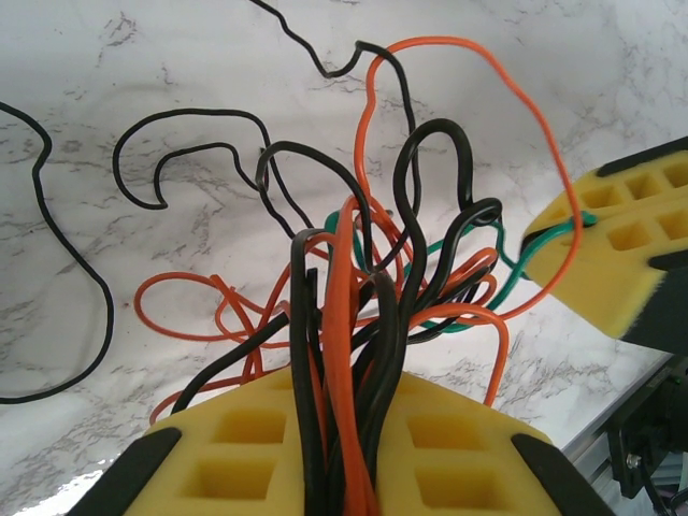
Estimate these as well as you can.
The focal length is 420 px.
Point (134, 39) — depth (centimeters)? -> roughly 14.6 centimeters
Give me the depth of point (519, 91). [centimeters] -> roughly 26.8 centimeters
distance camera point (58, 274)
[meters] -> roughly 0.132 meters
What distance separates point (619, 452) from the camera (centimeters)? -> roughly 33.5 centimeters
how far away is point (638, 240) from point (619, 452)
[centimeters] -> roughly 29.6 centimeters
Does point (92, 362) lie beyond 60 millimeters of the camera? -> yes
